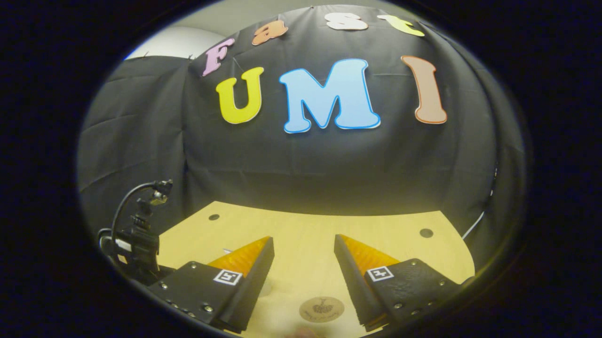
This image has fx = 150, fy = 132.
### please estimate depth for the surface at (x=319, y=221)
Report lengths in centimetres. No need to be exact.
55 cm

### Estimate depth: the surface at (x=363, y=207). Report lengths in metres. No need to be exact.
0.55 m

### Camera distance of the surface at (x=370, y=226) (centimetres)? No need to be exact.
47 cm

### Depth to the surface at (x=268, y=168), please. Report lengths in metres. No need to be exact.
0.68 m

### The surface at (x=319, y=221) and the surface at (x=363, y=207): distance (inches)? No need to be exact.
7 in

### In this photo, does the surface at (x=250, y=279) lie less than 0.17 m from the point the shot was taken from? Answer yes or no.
yes

